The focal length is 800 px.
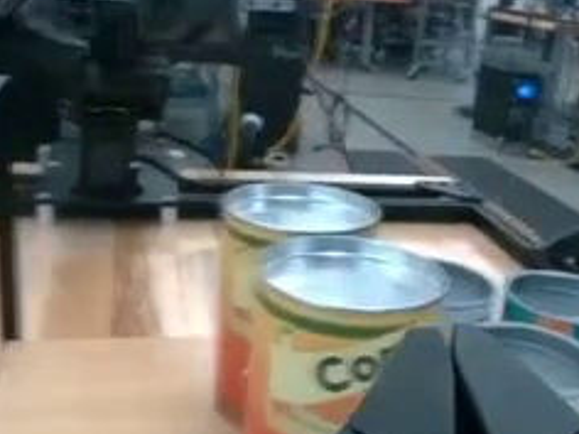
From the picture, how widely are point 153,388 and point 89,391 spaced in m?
0.029

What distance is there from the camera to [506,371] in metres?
0.087

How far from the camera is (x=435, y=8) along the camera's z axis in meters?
4.512

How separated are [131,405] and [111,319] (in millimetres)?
191

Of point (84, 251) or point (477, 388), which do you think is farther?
point (84, 251)

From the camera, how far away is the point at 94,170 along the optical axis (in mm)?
748

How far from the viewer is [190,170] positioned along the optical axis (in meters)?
0.822

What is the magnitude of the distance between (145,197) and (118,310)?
0.676 ft

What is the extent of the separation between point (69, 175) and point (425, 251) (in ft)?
1.133

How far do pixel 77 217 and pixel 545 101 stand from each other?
3859 millimetres

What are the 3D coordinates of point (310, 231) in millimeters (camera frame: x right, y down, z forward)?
(9, 6, 325)

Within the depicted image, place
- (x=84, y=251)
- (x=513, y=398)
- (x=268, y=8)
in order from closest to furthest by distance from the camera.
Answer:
(x=513, y=398), (x=268, y=8), (x=84, y=251)

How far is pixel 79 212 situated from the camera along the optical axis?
746 millimetres

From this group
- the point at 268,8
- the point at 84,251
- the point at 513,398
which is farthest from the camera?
the point at 84,251

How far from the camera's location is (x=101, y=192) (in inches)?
29.69

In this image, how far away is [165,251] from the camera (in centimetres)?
67.9

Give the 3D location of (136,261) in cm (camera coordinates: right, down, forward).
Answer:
(-12.2, 3.6, 65.7)

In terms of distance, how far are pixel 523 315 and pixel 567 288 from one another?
0.045 metres

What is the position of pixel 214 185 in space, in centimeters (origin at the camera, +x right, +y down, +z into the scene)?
(-7.2, -3.1, 80.6)

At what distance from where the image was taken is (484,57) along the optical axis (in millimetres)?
4268

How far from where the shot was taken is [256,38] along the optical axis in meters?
0.612

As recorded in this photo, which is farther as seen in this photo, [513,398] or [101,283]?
[101,283]

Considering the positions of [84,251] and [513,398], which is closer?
[513,398]
